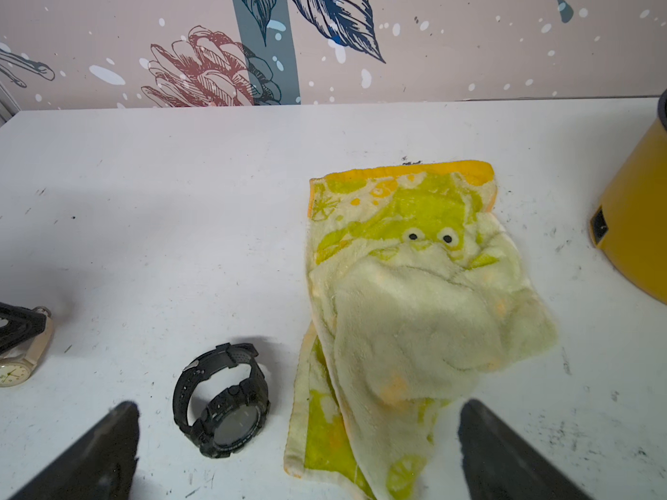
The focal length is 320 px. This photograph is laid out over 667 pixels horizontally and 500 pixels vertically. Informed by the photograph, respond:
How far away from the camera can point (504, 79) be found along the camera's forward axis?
51.5 cm

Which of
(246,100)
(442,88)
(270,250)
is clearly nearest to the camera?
(270,250)

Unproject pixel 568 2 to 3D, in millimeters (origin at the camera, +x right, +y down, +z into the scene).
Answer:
(301, -301, 439)

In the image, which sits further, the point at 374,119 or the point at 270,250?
the point at 374,119

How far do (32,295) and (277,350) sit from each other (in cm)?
30.1

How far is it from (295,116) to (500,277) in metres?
0.370

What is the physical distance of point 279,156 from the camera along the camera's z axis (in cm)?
45.8

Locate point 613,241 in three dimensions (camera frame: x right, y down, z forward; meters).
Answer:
(0.254, -0.009, 0.326)

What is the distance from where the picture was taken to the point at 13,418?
268 millimetres

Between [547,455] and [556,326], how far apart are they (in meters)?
0.100

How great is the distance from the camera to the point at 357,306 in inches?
11.97

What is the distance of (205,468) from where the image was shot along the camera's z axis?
9.79 inches

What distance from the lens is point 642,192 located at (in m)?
0.287

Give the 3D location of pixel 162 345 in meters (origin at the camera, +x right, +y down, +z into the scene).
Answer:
(-0.169, 0.087, 0.304)

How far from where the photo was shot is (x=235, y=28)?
0.484 m

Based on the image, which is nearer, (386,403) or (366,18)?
(386,403)

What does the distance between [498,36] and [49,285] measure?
666mm

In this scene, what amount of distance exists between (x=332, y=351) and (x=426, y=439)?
9.0 centimetres

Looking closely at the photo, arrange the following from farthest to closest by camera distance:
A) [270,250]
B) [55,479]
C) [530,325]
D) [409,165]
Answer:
[409,165] → [270,250] → [530,325] → [55,479]

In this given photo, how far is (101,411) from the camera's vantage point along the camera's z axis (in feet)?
0.890

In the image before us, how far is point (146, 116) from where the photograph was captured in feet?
1.790

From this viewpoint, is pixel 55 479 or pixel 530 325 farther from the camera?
pixel 530 325

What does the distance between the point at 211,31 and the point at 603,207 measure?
56.2cm
